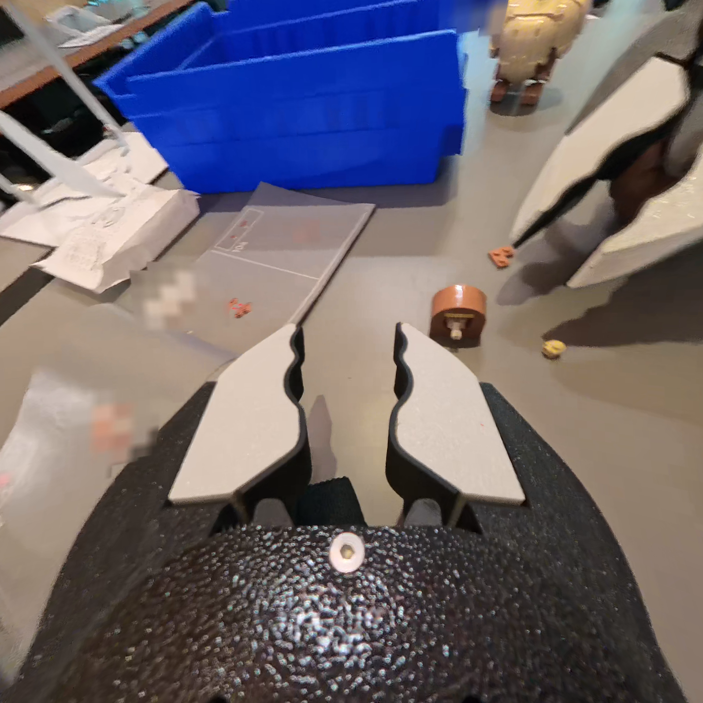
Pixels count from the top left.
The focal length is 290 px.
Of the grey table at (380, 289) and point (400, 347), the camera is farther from the grey table at (380, 289).
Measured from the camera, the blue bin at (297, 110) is 232 mm away.
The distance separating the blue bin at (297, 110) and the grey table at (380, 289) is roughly 158 mm.
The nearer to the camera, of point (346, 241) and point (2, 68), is point (346, 241).
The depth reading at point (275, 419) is 78 mm.
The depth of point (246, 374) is 94 mm.
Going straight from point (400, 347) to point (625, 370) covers 138 mm.
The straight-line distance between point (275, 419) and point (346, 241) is 197 mm.
